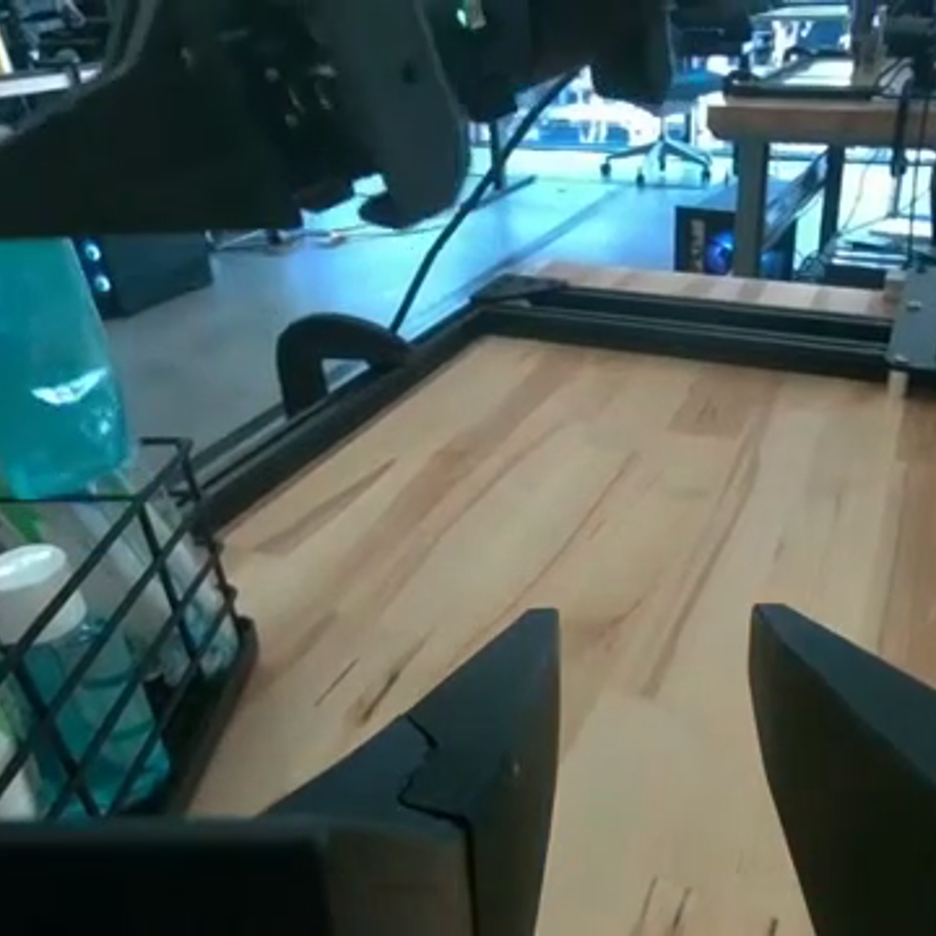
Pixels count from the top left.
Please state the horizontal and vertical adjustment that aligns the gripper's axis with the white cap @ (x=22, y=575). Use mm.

Left: 166 millimeters, down: 49 millimeters

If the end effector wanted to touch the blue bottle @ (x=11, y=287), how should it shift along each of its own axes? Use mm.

Left: 150 millimeters, up: 29 millimeters, forward: 110 millimeters

